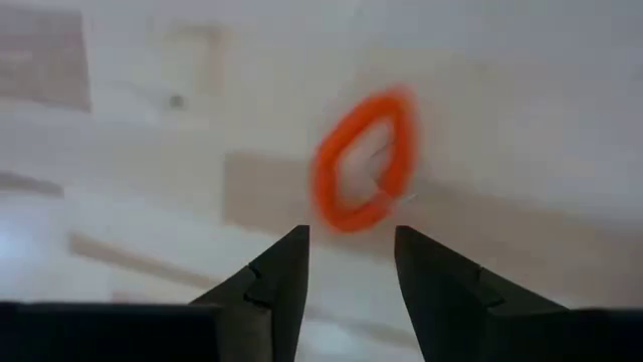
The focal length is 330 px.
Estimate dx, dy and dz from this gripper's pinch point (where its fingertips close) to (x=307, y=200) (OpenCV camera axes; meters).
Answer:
(-0.017, -0.010, 0.040)

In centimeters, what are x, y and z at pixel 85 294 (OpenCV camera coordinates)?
(-14.7, 6.9, 20.1)

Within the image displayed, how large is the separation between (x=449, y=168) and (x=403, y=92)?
36 millimetres

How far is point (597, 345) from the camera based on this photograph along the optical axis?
3.7 centimetres

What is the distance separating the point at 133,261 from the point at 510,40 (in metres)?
0.210

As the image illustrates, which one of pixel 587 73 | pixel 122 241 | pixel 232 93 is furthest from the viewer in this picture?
pixel 122 241

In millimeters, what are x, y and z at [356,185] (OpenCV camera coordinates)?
(15, 1, 142)

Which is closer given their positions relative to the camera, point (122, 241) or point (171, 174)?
point (171, 174)

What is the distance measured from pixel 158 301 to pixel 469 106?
7.53 inches

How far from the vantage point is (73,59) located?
15.6 centimetres

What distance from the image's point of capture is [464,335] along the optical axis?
6.4 cm

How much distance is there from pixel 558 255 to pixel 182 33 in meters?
0.182

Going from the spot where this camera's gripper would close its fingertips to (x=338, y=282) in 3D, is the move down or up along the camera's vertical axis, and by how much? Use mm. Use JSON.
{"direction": "down", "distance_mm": 29}

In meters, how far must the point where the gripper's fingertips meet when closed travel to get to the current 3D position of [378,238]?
0.040

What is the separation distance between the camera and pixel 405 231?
0.099 meters

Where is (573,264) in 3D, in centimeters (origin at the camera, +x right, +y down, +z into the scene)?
(10.1, 3.3, 13.0)

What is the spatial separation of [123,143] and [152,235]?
0.051 meters

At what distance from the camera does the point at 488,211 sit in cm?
13.2

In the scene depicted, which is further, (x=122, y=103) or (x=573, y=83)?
(x=122, y=103)

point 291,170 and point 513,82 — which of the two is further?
point 291,170

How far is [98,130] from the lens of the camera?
6.48 inches

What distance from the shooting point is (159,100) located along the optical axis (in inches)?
5.98

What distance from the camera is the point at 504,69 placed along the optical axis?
0.383ft

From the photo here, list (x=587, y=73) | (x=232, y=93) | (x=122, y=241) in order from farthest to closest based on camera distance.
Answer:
1. (x=122, y=241)
2. (x=232, y=93)
3. (x=587, y=73)

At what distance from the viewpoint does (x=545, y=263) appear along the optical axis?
0.132 m

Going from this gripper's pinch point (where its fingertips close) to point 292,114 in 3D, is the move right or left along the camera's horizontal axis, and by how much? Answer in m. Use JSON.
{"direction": "left", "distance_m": 0.023}

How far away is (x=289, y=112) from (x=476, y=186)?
0.082m
